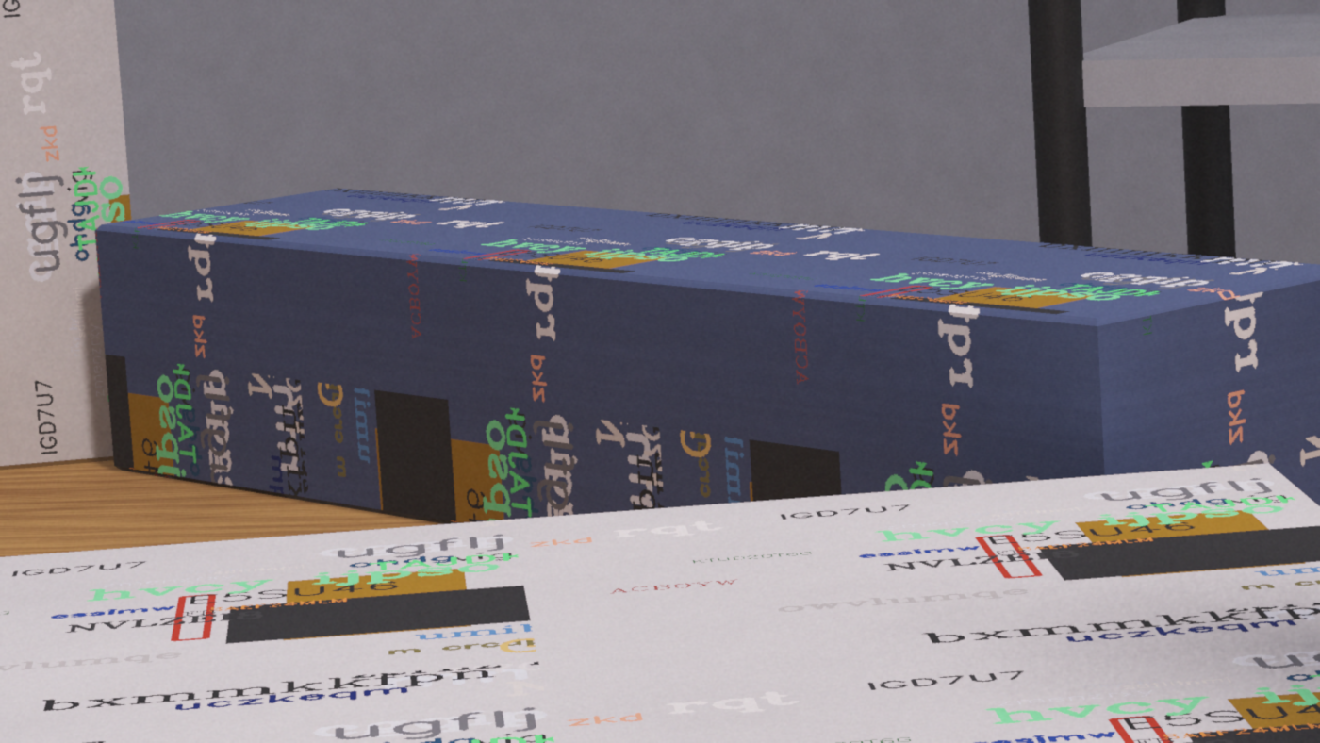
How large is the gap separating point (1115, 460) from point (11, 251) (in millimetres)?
225

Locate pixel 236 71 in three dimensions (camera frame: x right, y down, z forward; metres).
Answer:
(-0.367, -0.260, 3.867)

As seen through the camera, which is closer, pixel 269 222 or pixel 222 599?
pixel 222 599

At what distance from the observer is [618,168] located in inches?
157.50

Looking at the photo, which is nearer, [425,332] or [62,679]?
[62,679]

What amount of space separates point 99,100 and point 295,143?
10.547 feet

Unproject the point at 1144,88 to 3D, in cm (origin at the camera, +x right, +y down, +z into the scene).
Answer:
(18.7, -11.0, 172.8)

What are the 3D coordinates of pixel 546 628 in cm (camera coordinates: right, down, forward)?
(-1.2, 2.6, 46.0)

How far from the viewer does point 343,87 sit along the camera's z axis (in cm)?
390.2

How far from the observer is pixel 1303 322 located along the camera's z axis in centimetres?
55.1

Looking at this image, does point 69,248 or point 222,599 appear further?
point 69,248

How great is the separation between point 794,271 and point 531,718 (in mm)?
173

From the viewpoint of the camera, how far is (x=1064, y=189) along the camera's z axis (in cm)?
173.9

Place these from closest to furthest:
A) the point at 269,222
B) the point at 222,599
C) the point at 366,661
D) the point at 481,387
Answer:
the point at 366,661 < the point at 222,599 < the point at 481,387 < the point at 269,222

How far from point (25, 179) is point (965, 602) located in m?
0.271

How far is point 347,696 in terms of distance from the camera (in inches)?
17.11

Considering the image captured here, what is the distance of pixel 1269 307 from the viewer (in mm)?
547

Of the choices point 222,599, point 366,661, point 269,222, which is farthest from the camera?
point 269,222

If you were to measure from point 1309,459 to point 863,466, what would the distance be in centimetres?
5.5

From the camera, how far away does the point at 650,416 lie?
23.29 inches

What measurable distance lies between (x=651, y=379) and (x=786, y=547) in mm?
99

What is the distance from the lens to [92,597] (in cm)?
49.0

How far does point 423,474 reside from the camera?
631 millimetres
